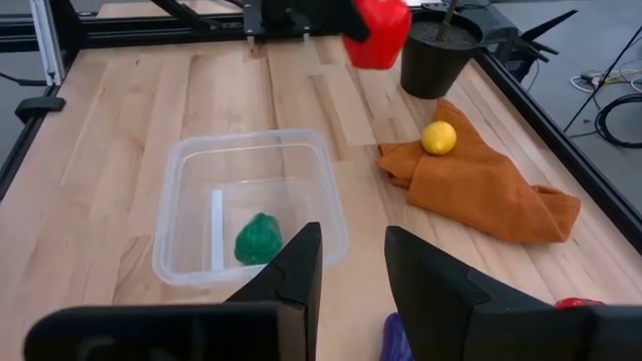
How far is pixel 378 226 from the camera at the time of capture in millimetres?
382

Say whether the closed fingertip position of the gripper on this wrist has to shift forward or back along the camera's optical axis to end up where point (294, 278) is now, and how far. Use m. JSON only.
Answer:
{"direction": "back", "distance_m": 0.040}

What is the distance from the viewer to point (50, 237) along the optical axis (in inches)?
13.90

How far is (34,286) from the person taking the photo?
0.320 m

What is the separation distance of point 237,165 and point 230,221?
0.068 metres

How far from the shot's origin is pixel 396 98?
53.5cm

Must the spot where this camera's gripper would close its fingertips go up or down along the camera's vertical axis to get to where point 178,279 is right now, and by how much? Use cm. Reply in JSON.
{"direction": "down", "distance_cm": 5.8}

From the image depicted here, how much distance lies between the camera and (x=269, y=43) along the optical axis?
2.044 feet

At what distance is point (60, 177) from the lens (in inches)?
15.90

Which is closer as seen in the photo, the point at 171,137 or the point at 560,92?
the point at 171,137

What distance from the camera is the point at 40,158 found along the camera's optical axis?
0.422 m

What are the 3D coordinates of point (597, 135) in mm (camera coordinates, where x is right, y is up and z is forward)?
(1548, 271, 1796)

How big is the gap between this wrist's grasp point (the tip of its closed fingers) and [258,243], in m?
0.214

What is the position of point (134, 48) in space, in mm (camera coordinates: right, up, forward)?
(-340, 250, 595)

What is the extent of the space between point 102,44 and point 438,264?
2.362 feet

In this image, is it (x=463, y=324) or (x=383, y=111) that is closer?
(x=463, y=324)

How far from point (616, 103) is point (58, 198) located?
2.538 meters

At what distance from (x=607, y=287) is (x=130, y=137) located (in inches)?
24.05

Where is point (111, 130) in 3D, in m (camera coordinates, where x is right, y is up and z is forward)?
(-0.296, 0.076, 0.460)

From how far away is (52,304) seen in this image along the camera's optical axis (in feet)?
1.019

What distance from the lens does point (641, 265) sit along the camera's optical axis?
1.205 feet

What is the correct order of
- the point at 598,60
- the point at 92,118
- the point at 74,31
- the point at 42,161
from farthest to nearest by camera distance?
the point at 598,60
the point at 74,31
the point at 92,118
the point at 42,161

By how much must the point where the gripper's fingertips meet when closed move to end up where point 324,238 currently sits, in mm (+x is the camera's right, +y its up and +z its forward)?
(-5, -42, 259)

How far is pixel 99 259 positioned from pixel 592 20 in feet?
11.685

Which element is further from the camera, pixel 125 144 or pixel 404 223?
pixel 125 144

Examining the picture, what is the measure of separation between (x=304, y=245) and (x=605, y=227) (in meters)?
0.473

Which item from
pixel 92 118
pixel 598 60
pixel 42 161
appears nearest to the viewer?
pixel 42 161
